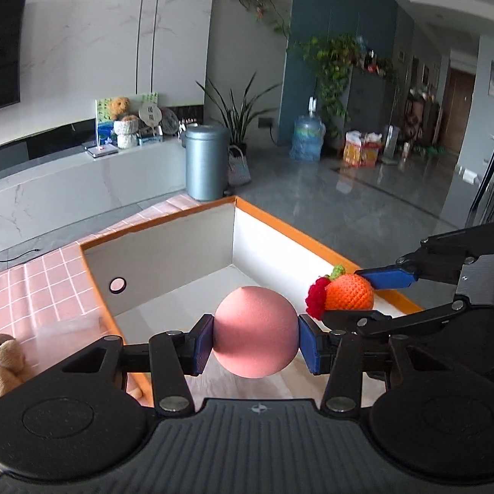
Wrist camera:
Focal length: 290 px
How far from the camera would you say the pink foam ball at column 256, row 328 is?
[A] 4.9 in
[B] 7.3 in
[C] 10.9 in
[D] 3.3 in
[A] 4.9 in
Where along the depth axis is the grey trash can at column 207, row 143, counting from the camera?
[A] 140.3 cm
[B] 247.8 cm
[A] 140.3 cm
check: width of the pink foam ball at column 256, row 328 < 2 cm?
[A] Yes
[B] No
[B] No
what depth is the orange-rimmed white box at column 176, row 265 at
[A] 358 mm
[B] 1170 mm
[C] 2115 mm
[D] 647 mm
[A] 358 mm
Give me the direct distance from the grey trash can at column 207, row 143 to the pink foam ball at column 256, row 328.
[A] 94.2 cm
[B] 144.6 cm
[B] 144.6 cm
